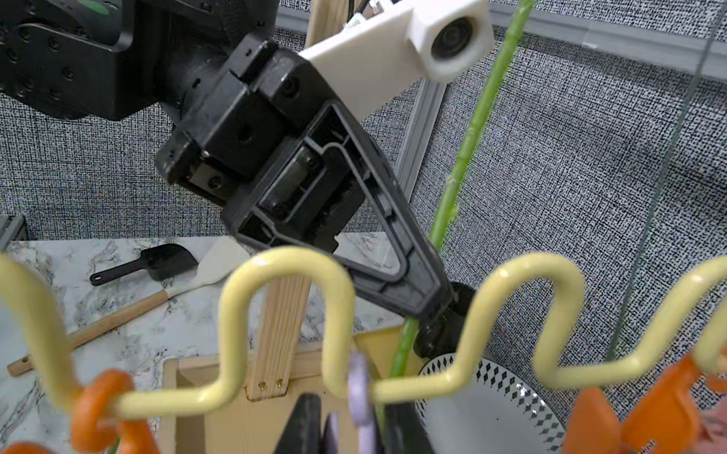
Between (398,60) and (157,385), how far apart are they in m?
0.47

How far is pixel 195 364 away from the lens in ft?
1.42

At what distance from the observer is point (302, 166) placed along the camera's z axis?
0.14m

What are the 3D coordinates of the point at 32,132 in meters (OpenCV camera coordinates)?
(-0.536, -0.144, 0.572)

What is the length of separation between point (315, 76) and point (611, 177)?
0.52 meters

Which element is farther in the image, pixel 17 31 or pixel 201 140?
pixel 17 31

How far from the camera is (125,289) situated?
560 millimetres

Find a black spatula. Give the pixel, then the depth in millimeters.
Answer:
(154,265), 583 millimeters

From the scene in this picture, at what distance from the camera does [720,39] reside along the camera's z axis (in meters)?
0.40

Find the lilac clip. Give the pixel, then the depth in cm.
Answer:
[370,449], 8.5 cm

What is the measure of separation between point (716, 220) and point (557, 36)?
28.8 centimetres

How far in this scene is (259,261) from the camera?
3.16 inches

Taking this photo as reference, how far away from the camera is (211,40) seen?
18.4 cm

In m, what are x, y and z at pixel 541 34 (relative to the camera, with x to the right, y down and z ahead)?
(0.263, -0.267, 0.545)

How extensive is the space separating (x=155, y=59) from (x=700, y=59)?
501 mm

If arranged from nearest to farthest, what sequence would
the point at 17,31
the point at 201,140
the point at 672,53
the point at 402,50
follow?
the point at 201,140, the point at 402,50, the point at 17,31, the point at 672,53

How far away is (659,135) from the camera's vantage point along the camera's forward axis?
0.46 meters

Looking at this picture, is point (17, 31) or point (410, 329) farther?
point (17, 31)

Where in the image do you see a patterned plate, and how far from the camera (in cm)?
(493, 433), 51.5 cm

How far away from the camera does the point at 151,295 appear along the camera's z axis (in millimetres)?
564
